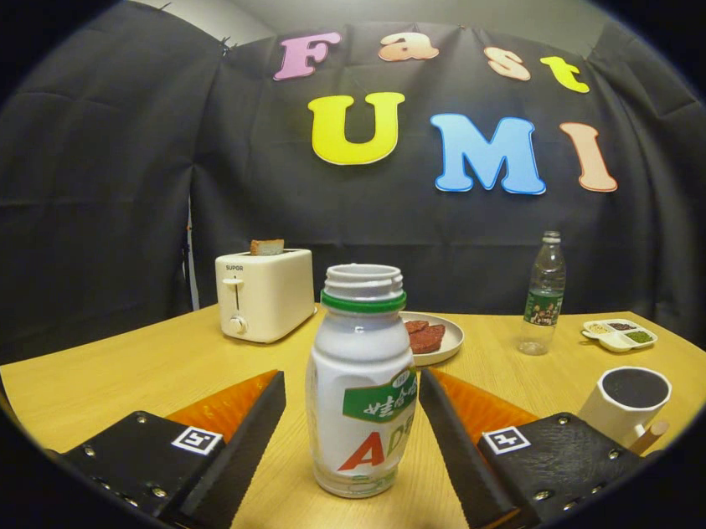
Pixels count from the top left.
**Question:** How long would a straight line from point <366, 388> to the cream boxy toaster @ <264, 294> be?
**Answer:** Approximately 37.2 cm.

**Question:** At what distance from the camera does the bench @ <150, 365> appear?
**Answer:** 30.7 cm.

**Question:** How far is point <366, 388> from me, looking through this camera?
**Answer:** It's about 11.0 cm away.

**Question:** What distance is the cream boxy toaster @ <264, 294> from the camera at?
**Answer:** Roughly 44.7 cm from the viewpoint.

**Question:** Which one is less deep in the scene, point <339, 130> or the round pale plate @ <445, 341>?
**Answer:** The round pale plate @ <445, 341> is closer.

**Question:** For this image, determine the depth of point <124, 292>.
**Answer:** About 69.3 cm from the camera.

